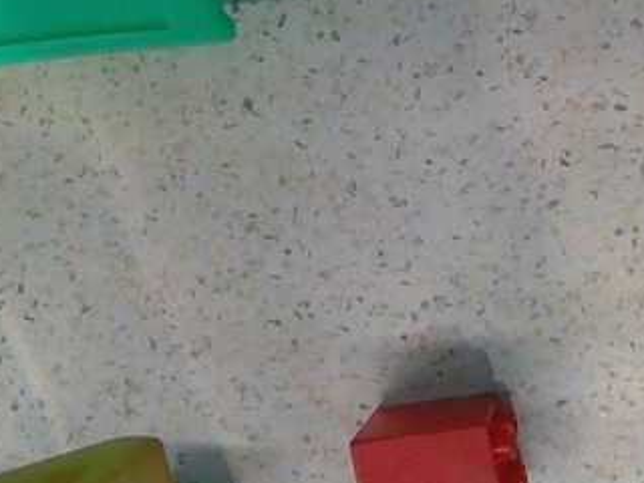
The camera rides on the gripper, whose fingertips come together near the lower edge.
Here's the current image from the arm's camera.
Estimate the straight-line distance from the gripper tips to the loose red brick. Answer in inches. Roughly is fine. Number only.
5

